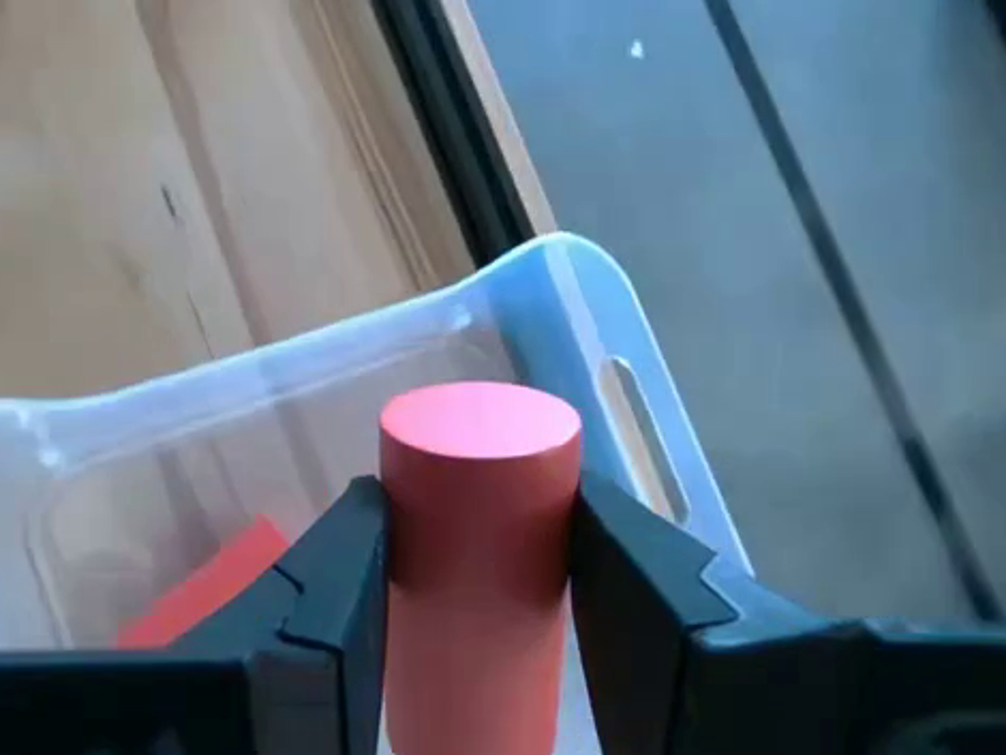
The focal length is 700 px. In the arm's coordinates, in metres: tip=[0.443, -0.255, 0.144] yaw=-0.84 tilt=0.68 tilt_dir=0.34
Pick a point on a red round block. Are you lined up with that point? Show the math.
Red round block: at (478, 458)
Spot straight below the gripper: (470, 505)
Gap right in the picture: about -0.008 m
Gap up in the picture: about 0.003 m
Picture right, in the arm's axes = (cos(yaw), sin(yaw)) = (cos(-0.84), sin(-0.84)) = (0.667, -0.745)
Picture up, in the arm's axes = (-sin(yaw), cos(yaw)) = (0.745, 0.667)
Move = gap right * picture right + gap up * picture up = -0.008 * (0.667, -0.745) + 0.003 * (0.745, 0.667) = (-0.003, 0.008) m
New position = tip + move = (0.443, -0.255) + (-0.003, 0.008) = (0.440, -0.247) m
Length of the move = sqrt((-0.003)^2 + 0.008^2) = 0.009 m
Lined up (within 0.02 m)? 0.009 < 0.02, so yes
